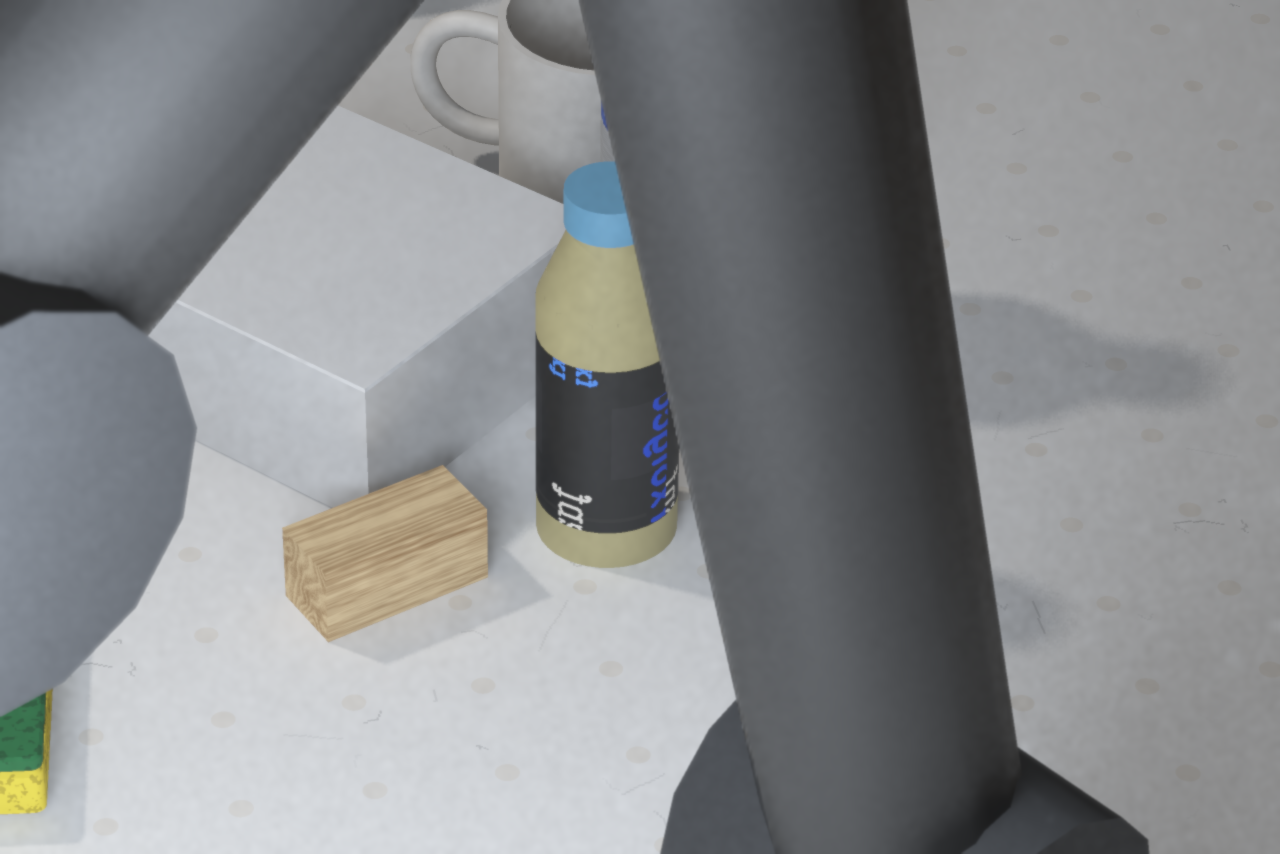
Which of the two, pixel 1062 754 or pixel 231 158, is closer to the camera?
pixel 231 158

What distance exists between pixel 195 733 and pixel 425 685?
3.01 inches

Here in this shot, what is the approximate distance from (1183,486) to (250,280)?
32.9 centimetres

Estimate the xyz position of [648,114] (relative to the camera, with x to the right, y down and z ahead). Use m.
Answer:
(0.002, -0.061, 0.803)

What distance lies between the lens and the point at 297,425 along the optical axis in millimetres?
1393

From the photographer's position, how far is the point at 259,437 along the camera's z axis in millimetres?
1409

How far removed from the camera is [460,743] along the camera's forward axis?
4.303 ft

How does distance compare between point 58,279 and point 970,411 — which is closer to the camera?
point 58,279

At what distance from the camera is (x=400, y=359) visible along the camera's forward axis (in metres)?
1.375

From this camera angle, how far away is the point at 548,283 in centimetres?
133.2

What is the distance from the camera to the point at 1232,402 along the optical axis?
4.787 feet

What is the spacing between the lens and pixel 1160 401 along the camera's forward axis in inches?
57.44

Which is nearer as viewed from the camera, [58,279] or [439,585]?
[58,279]

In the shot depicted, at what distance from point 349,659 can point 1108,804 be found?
0.824ft

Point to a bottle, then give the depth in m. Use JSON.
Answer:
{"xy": [600, 391], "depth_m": 1.336}

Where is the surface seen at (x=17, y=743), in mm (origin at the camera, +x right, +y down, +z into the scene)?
(-193, 98, 1272)

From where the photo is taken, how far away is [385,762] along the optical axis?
130.4 cm

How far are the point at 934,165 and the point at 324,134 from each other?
0.245m

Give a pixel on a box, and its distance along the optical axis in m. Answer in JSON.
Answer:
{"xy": [365, 314], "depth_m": 1.395}
